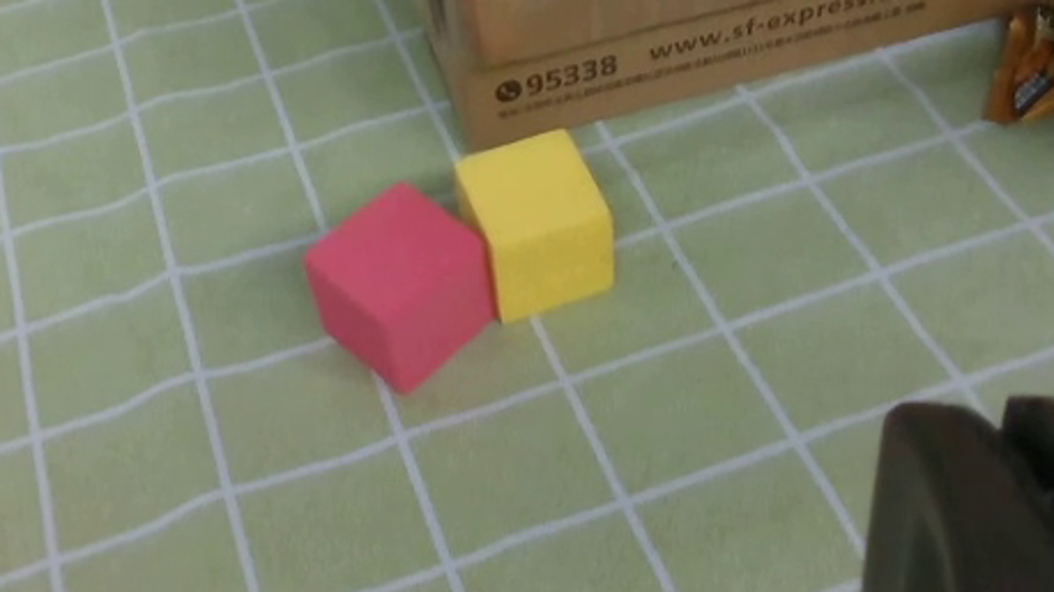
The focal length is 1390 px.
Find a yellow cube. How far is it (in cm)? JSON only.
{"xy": [528, 192], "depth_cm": 38.8}
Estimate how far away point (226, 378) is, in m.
0.399
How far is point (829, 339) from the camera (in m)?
0.386
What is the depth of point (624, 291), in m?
0.406
